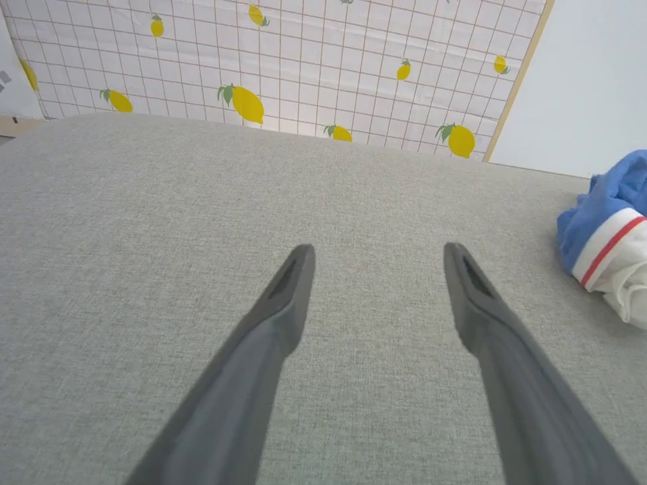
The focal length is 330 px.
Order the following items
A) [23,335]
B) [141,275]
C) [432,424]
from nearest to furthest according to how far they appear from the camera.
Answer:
[432,424]
[23,335]
[141,275]

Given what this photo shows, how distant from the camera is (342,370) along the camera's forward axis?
0.575 ft

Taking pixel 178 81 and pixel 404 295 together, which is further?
pixel 178 81

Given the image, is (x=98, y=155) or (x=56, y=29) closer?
(x=98, y=155)

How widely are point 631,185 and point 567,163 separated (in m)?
0.847

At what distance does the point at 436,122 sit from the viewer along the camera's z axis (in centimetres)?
82.0

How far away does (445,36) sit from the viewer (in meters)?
0.696

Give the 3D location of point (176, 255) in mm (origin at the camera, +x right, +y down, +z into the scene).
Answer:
(-95, 8, 231)

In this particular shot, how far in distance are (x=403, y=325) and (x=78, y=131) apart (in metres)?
0.392

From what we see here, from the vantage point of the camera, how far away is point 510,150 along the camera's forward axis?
89.9 centimetres

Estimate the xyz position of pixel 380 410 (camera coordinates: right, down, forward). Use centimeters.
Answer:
(2.8, 8.1, 16.1)

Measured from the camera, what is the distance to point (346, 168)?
34.0 cm

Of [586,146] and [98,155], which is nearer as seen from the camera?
[98,155]

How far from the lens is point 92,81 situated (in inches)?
34.00

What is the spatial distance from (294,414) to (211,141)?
0.296 metres

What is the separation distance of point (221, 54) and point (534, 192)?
2.465 feet

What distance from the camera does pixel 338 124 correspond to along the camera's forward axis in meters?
0.858

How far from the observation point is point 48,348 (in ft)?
0.593

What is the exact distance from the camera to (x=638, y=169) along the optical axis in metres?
0.237

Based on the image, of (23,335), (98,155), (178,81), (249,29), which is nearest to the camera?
(23,335)

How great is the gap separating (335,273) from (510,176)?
0.275 metres

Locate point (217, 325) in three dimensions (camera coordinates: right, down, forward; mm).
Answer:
(-57, 45, 193)

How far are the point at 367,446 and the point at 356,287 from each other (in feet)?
0.297
